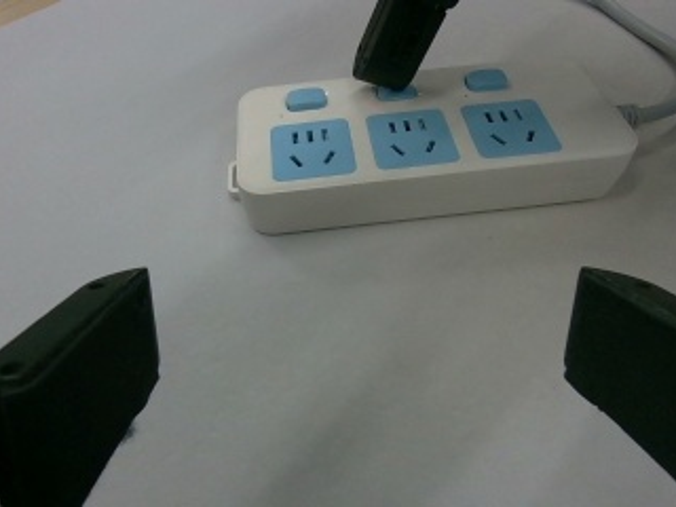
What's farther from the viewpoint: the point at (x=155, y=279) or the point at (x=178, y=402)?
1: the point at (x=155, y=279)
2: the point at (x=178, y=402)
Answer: 1: the point at (x=155, y=279)
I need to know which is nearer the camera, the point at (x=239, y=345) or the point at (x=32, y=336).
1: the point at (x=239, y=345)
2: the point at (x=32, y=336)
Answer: 2: the point at (x=32, y=336)
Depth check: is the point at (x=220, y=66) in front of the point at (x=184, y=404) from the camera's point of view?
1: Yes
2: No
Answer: 2: No
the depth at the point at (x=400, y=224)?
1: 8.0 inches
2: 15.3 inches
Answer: 1: 8.0 inches
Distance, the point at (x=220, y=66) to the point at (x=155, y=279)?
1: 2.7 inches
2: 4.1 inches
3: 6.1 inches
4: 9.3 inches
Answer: 3: 6.1 inches
